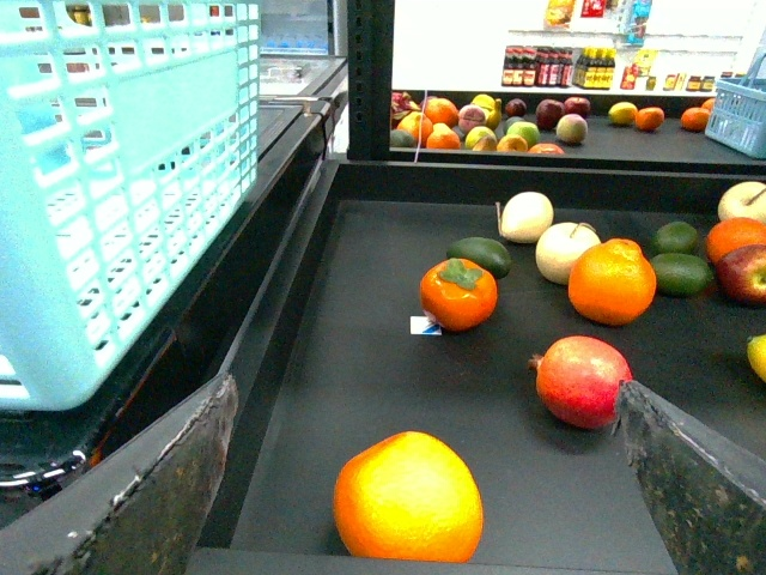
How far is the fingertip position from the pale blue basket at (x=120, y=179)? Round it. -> 0.20 m
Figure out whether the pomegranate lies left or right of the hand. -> Right
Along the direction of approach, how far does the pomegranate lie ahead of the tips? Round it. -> 0.24 m
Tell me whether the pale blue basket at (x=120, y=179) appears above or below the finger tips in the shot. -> Above
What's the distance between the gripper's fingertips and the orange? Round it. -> 0.21 m
